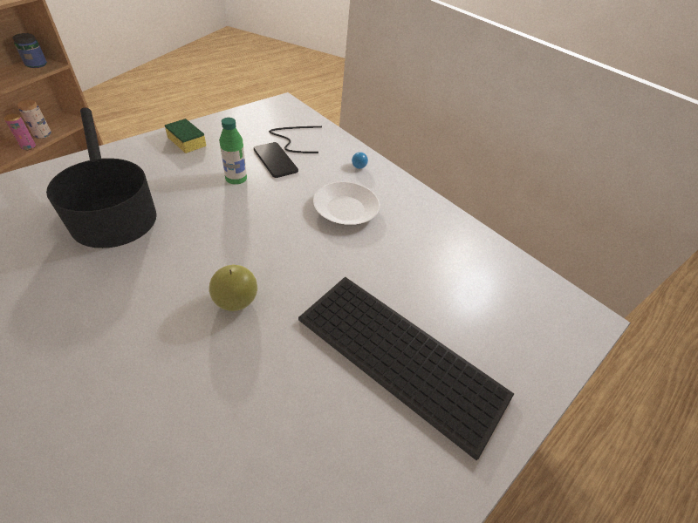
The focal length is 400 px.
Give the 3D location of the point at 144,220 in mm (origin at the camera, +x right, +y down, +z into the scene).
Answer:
(-412, -84, 804)

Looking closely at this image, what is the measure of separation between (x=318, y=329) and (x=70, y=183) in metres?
0.59

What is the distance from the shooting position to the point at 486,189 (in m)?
1.20

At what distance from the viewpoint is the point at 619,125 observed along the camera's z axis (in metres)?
0.87

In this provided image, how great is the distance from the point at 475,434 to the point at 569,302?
0.38 meters

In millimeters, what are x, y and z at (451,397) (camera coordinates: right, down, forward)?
(161, 214, 626)

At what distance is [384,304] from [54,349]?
21.57 inches

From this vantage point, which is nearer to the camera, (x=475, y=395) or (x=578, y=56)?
(x=475, y=395)

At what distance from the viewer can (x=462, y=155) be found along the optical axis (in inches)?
47.56

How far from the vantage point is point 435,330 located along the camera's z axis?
28.70 inches

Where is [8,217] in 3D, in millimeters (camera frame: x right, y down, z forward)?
(-696, -90, 815)

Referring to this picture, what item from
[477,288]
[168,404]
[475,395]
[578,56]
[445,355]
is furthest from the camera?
[578,56]

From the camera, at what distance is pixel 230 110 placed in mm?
1189

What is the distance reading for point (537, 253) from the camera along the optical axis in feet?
3.83

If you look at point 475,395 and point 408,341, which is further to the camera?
point 408,341

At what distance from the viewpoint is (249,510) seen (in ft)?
1.69

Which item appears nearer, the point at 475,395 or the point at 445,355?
the point at 475,395

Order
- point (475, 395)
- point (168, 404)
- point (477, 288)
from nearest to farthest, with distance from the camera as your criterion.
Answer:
point (168, 404), point (475, 395), point (477, 288)

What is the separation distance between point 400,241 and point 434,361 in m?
0.30

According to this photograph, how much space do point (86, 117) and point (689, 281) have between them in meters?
2.84

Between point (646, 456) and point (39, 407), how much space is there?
1930 mm

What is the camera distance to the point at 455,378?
651 millimetres

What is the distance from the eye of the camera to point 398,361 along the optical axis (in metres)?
0.66
